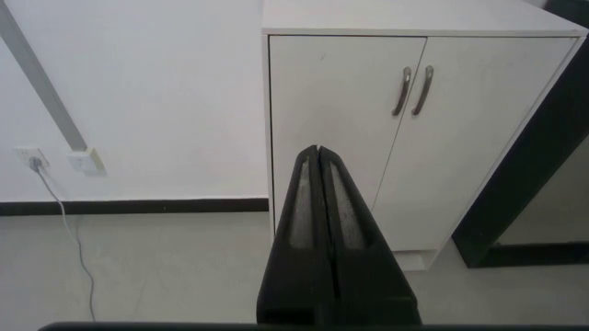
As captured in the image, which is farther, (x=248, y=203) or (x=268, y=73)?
(x=248, y=203)

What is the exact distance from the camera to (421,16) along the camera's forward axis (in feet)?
1.811

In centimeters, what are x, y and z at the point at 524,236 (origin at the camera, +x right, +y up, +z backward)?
(79.9, -23.5, -104.3)

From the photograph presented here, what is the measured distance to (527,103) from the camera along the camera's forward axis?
2.076 feet

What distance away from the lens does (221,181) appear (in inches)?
46.75

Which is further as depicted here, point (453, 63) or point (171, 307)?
point (171, 307)

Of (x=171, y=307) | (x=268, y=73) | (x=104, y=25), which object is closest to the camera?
(x=268, y=73)

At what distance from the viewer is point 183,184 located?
1.188m

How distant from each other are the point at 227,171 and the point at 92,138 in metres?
0.461

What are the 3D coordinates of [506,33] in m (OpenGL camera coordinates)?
(0.370, 0.236, -0.522)

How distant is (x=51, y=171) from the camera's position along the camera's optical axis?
1105 mm

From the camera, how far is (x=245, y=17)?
30.27 inches

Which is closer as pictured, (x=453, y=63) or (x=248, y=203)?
(x=453, y=63)

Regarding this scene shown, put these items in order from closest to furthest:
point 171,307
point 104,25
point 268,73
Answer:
point 268,73, point 104,25, point 171,307

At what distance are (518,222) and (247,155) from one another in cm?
93.0

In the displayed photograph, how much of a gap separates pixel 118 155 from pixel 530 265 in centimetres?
161.7

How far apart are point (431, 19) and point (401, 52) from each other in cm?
8.3

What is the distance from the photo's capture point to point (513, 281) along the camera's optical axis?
1139 mm

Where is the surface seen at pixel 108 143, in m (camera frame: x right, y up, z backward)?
(-0.633, 0.086, -1.028)

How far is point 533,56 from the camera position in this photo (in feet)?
1.828

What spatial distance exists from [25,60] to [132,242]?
2.290 ft

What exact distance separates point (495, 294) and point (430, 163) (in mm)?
723

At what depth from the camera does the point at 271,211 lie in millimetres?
811
